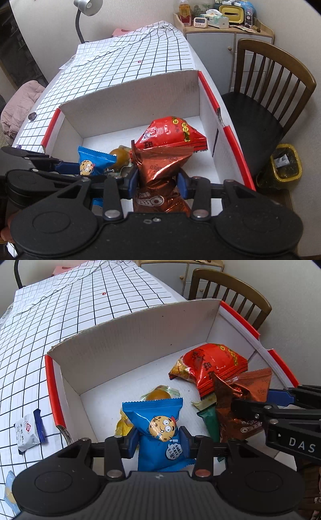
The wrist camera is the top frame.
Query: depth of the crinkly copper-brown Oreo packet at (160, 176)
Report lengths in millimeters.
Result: 123mm
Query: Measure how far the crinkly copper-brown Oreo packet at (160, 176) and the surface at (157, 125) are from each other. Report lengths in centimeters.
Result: 9.9cm
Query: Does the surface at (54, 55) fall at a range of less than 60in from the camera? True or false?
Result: True
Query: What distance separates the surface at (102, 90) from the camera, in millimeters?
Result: 241mm
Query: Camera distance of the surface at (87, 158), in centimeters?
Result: 20.0cm
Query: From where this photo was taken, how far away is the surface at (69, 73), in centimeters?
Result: 64.8cm
